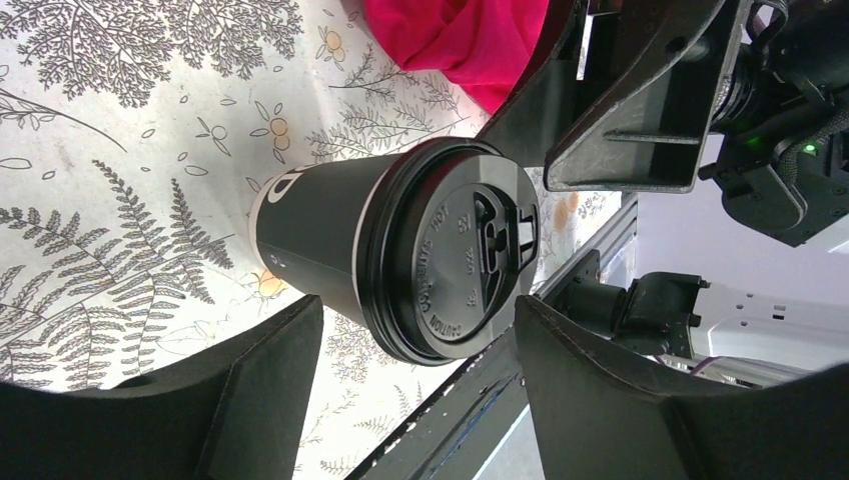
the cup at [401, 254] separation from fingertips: 3 centimeters
